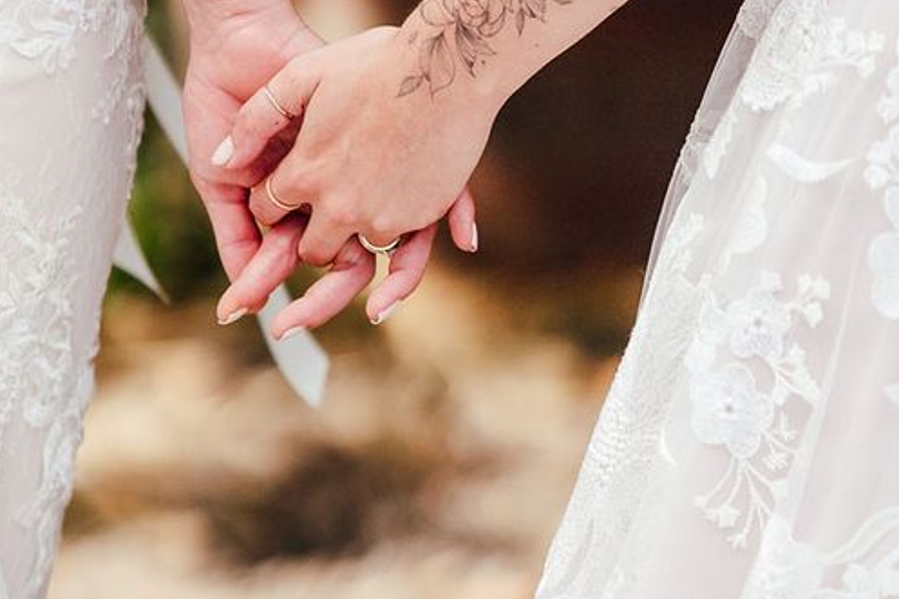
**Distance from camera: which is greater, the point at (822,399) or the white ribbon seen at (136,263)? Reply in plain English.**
Seen from the camera, of the point at (822,399) and the white ribbon seen at (136,263) the further one is the white ribbon seen at (136,263).

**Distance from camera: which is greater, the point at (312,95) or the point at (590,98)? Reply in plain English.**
Seen from the camera, of the point at (312,95) and the point at (590,98) the further one is the point at (590,98).

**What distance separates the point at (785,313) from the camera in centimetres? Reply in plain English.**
The distance from the camera to the point at (785,313) is 70 cm.

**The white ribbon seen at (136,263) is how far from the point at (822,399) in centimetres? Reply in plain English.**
The direct distance between the point at (822,399) and the white ribbon seen at (136,263) works out to 64 cm.

